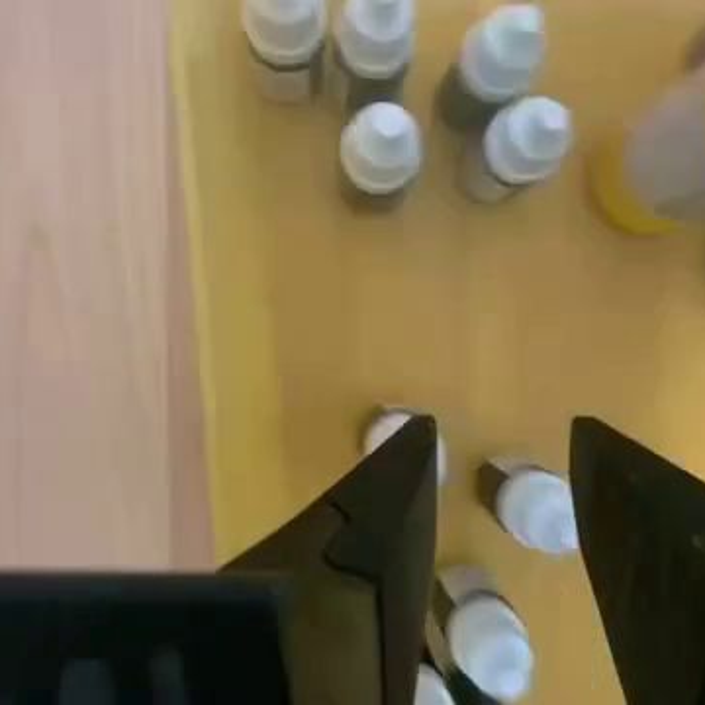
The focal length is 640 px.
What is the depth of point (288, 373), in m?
0.171
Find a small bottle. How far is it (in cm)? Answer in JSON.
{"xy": [516, 157], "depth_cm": 14.9}
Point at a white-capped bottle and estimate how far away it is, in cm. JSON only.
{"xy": [288, 40], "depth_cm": 14.1}
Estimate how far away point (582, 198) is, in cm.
18.9
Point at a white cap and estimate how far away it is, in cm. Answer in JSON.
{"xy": [380, 143], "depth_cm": 13.4}
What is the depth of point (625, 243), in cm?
19.1
